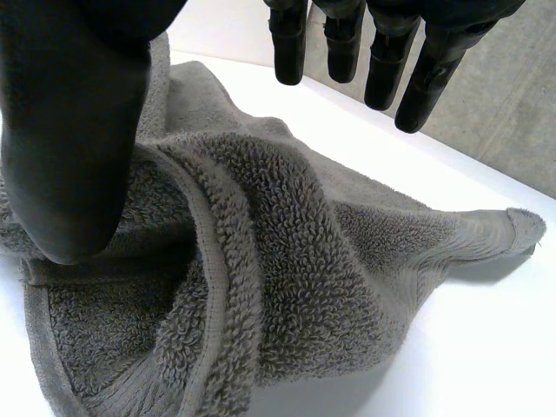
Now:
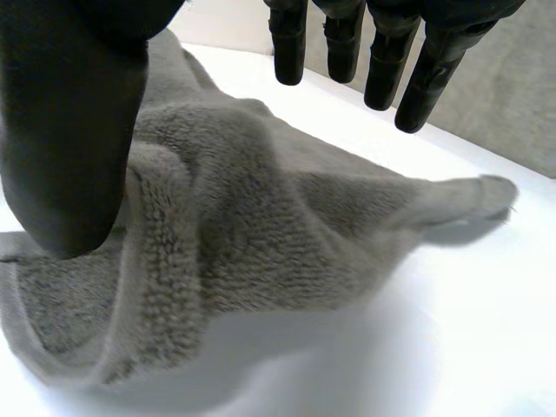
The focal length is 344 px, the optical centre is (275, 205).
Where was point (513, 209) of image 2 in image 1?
[539, 244]
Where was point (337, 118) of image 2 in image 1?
[357, 139]
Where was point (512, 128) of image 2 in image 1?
[535, 155]
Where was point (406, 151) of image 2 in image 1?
[426, 176]
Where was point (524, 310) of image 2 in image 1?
out of view
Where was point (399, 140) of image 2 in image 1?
[419, 164]
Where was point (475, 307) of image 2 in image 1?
[505, 354]
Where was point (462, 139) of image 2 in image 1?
[482, 164]
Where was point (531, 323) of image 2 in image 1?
out of view
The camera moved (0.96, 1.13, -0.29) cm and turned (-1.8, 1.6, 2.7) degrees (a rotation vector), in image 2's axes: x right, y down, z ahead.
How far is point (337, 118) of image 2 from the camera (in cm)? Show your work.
Same point in image 1: (357, 139)
Lens distortion: small
With the camera's turn undone = (357, 139) rotated by (1.8, -1.6, -2.7) degrees = (344, 125)
Parallax in x = 344 - 337 = 7 px, too small to triangulate
Depth ≈ 51.2 cm
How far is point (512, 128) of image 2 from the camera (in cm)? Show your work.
Same point in image 1: (535, 155)
Lens distortion: small
With the camera's turn undone = (535, 155) rotated by (1.8, -1.6, -2.7) degrees = (519, 133)
Parallax in x = 519 - 512 = 7 px, too small to triangulate
Depth ≈ 59.9 cm
